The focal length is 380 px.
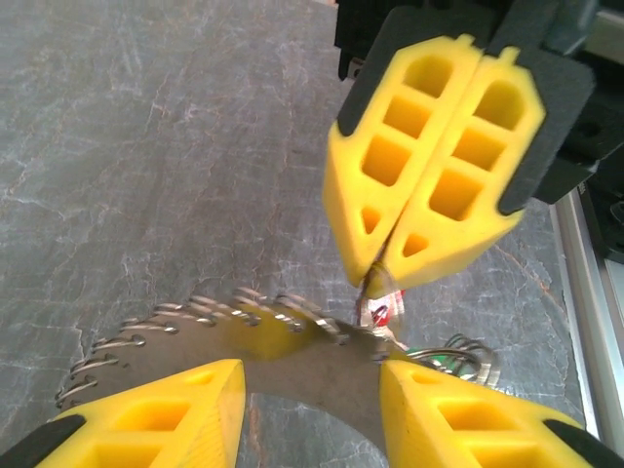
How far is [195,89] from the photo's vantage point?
0.37 meters

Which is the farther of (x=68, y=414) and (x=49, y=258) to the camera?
(x=49, y=258)

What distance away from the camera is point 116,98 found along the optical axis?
1.099ft

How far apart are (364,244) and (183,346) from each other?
2.15 inches

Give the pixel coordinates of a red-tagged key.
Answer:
(378, 310)

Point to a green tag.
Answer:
(444, 361)

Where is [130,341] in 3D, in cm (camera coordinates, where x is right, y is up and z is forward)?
(-4.9, -2.9, 10.5)

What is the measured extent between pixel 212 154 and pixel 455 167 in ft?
0.82

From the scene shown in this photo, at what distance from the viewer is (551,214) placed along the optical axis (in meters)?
0.34

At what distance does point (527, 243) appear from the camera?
0.31m

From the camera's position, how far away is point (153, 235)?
24.9 cm

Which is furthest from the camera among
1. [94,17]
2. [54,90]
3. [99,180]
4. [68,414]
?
[94,17]

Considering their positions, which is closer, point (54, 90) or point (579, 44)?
point (579, 44)

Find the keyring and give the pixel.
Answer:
(478,362)

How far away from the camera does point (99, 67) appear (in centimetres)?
36.0

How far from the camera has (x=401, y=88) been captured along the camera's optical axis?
3.73 inches

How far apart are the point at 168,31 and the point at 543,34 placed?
44.0cm

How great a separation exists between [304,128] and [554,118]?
28.3cm

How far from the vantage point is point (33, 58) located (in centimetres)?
35.2

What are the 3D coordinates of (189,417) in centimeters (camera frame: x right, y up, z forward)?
(-2.0, -3.1, 6.5)
